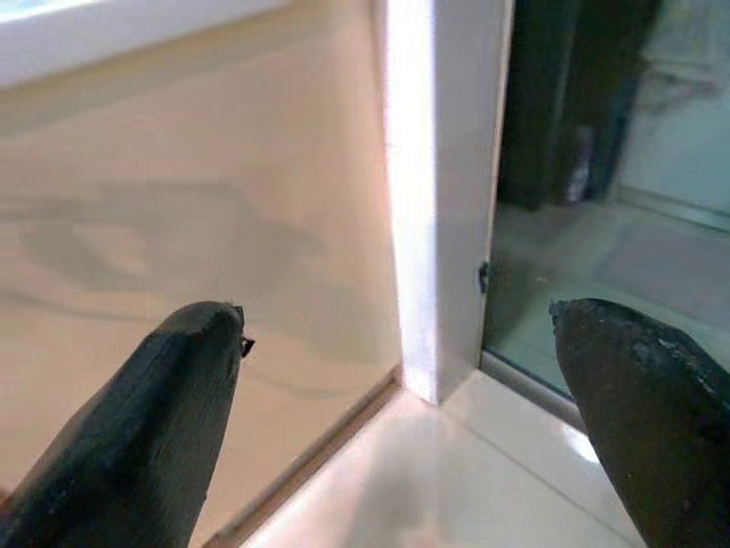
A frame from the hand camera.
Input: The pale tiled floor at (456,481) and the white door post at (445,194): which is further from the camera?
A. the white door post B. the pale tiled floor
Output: B
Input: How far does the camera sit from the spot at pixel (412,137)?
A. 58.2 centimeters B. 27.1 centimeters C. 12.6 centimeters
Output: A
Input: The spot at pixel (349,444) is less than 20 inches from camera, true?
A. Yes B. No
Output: B
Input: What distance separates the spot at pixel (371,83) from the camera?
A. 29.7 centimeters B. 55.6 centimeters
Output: B
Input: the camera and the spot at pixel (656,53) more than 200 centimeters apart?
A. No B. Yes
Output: A
